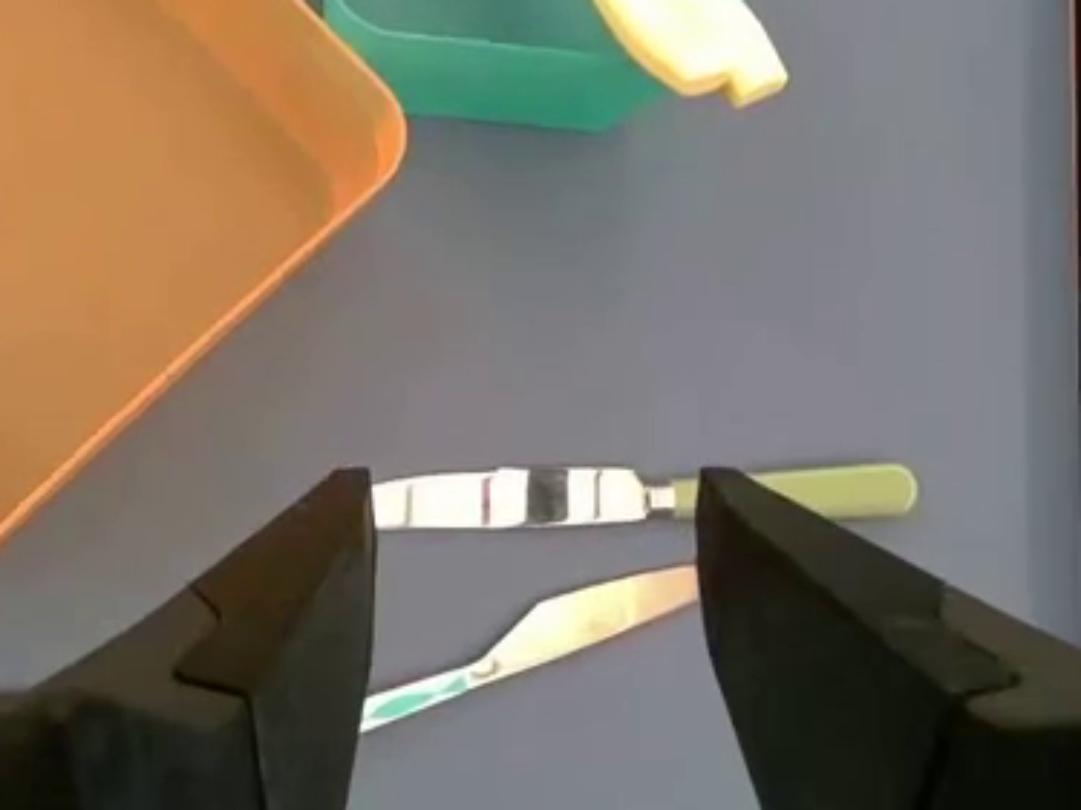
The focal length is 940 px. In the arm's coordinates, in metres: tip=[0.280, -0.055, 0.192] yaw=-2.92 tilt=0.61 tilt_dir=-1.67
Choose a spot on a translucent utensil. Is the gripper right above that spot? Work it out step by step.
Translucent utensil: at (531, 632)
Where the gripper would land: (334, 556)
Error right in the picture: about 0.066 m
Error up in the picture: about -0.024 m
Picture right, in the arm's axes = (cos(yaw), sin(yaw)) = (cos(-2.92), sin(-2.92)) = (-0.976, -0.220)
Picture up, in the arm's axes = (-sin(yaw), cos(yaw)) = (0.220, -0.976)
Move = error right * picture right + error up * picture up = 0.066 * (-0.976, -0.220) + (-0.024) * (0.220, -0.976) = (-0.070, 0.009) m
Goal = tip + move = (0.280, -0.055) + (-0.070, 0.009) = (0.210, -0.046) m
Distance to move = sqrt((-0.070)^2 + 0.009^2) = 0.071 m
Lined up (within 0.02 m)? 0.071 >= 0.02, so no
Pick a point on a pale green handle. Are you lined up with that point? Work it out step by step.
Pale green handle: at (837, 491)
Where the gripper would land: (334, 556)
Error right in the picture: about 0.183 m
Error up in the picture: about 0.025 m
Picture right, in the arm's axes = (cos(yaw), sin(yaw)) = (cos(-2.92), sin(-2.92)) = (-0.976, -0.220)
Picture up, in the arm's axes = (-sin(yaw), cos(yaw)) = (0.220, -0.976)
Move = error right * picture right + error up * picture up = 0.183 * (-0.976, -0.220) + 0.025 * (0.220, -0.976) = (-0.173, -0.065) m
Goal = tip + move = (0.280, -0.055) + (-0.173, -0.065) = (0.107, -0.120) m
Distance to move = sqrt((-0.173)^2 + (-0.065)^2) = 0.185 m
Lined up (within 0.02 m)? 0.185 >= 0.02, so no
